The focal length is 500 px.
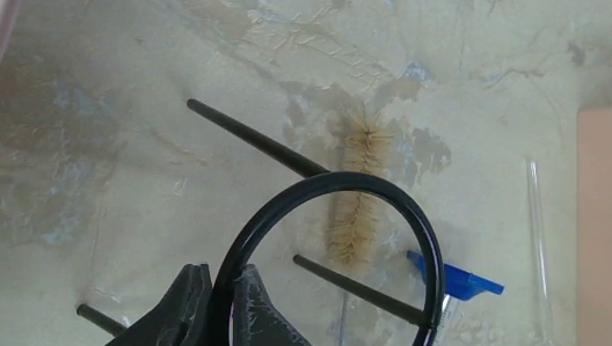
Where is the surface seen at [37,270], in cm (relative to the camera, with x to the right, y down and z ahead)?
(-12.3, 4.4, 21.3)

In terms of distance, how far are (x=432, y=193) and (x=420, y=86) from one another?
0.070 metres

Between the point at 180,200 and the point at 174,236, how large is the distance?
0.061ft

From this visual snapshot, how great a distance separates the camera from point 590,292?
412mm

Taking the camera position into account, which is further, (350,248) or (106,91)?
(350,248)

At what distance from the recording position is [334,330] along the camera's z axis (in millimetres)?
301

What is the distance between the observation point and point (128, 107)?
0.232m

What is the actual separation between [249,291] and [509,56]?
1.030 ft

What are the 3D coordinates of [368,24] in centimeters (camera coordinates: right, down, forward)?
(3.5, -8.7, 30.3)

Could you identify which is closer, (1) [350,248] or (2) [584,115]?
(1) [350,248]

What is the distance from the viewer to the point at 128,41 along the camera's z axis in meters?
0.231

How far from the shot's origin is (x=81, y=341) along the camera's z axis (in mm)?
225

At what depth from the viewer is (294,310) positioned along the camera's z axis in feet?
0.937

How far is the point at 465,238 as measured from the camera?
35.3 centimetres

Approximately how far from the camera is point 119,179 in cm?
23.2

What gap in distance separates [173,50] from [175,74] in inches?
0.47

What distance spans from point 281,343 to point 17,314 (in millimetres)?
181

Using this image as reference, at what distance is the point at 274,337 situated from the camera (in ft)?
0.288

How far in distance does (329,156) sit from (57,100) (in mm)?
150

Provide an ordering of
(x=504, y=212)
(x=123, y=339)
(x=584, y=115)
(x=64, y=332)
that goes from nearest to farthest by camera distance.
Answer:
(x=123, y=339)
(x=64, y=332)
(x=504, y=212)
(x=584, y=115)

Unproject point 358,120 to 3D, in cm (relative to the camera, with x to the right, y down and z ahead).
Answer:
(3.0, -3.1, 30.2)

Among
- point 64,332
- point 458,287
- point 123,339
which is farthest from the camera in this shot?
point 458,287

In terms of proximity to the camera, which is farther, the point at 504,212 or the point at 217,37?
the point at 504,212
